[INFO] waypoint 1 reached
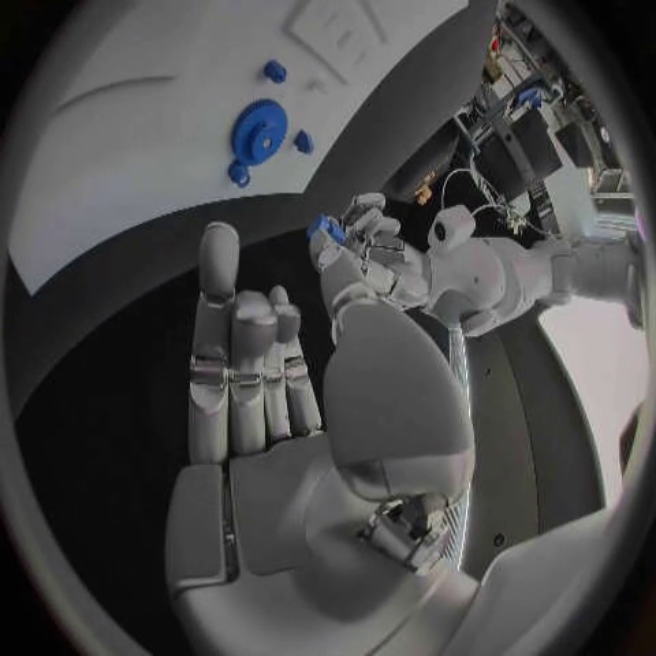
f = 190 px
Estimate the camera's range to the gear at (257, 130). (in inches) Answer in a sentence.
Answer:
It's about 4.9 inches away.
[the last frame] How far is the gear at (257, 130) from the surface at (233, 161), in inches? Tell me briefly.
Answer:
Around 1.7 inches.
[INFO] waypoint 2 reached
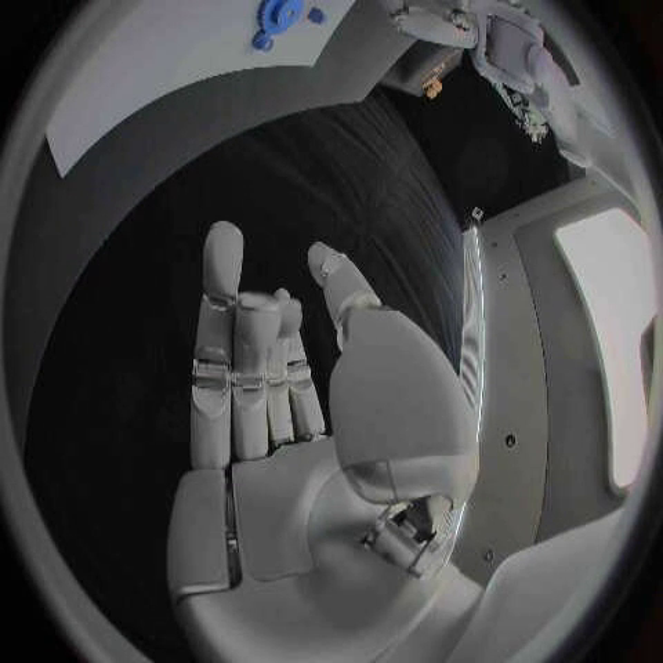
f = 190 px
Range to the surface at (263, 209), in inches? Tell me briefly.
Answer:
Roughly 23.9 inches.
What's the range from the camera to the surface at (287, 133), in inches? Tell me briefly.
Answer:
Maybe 28.8 inches.
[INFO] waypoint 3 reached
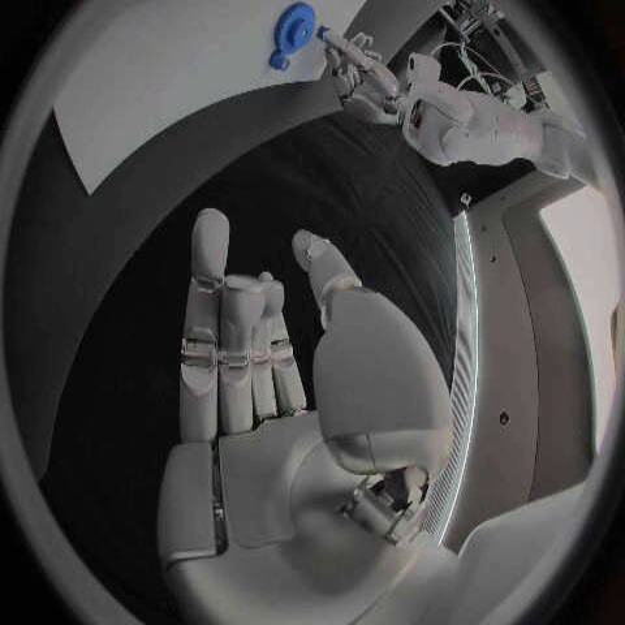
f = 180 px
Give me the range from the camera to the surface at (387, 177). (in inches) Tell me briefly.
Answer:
About 46.0 inches.
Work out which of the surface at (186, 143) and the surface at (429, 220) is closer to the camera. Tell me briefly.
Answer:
The surface at (186, 143).
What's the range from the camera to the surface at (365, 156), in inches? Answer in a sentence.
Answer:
The surface at (365, 156) sits about 42.9 inches away.
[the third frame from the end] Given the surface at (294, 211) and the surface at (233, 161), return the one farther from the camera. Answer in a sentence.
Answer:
I think the surface at (294, 211).
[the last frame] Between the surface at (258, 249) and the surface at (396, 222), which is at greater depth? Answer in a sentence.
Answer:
The surface at (396, 222) is further.
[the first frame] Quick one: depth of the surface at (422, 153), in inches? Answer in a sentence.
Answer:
Its depth is about 36.0 inches.
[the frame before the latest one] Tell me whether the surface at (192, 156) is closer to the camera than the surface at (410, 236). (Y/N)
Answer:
Y
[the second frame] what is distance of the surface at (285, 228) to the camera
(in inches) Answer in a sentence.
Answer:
It's 25.5 inches away.
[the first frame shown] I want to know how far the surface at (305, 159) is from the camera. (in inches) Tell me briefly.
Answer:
Looks like 8.9 inches.
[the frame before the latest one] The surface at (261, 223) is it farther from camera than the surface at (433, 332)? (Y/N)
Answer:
N
